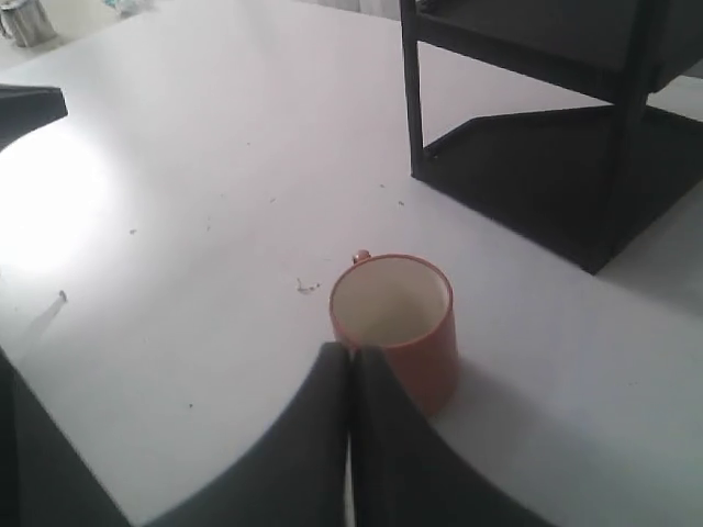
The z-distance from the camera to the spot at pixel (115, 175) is 28.6 in.
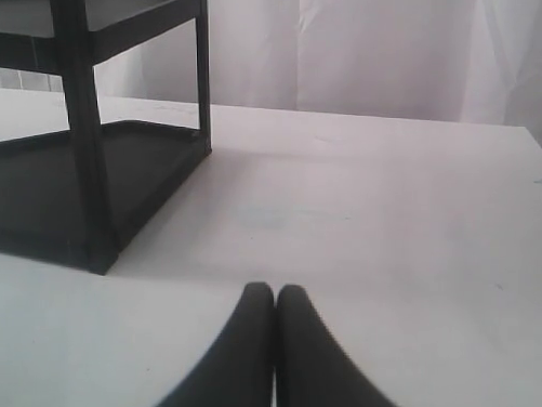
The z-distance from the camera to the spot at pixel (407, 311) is 15.7 in.
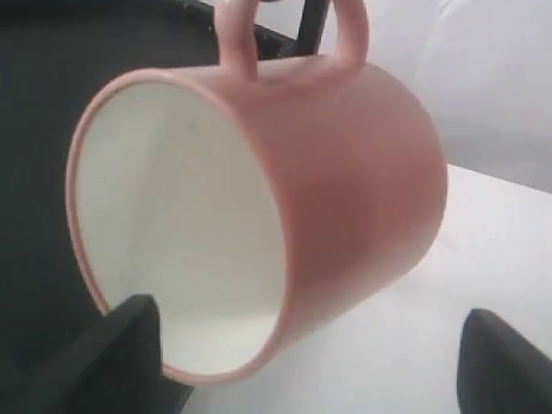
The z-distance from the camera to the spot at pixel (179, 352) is 6.3 in.
